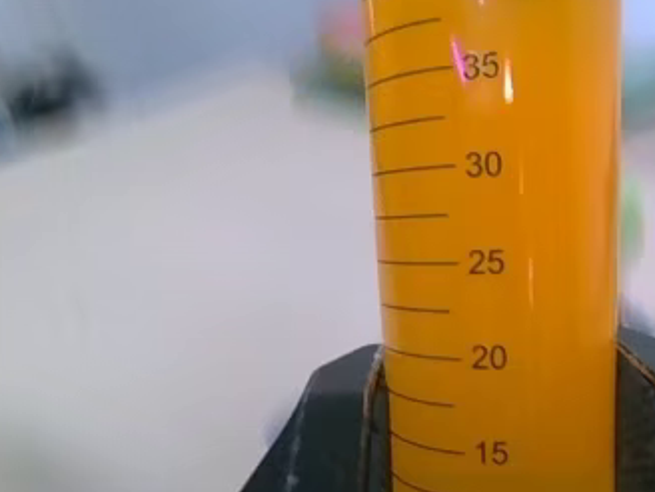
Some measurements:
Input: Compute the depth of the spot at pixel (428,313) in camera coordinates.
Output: It's 3.2 inches away.
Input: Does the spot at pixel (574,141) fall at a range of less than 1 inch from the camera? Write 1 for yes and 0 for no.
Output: 0
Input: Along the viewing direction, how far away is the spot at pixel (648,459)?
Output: Looks like 2.9 inches.
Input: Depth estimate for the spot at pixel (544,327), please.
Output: Its depth is about 3.1 inches.
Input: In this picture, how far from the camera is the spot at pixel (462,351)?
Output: The depth is 3.1 inches.
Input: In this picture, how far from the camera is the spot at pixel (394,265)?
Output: That's 3.4 inches.
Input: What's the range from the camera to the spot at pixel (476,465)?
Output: Roughly 3.2 inches from the viewpoint.
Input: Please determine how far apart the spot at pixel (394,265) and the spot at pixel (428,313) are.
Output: approx 0.3 inches
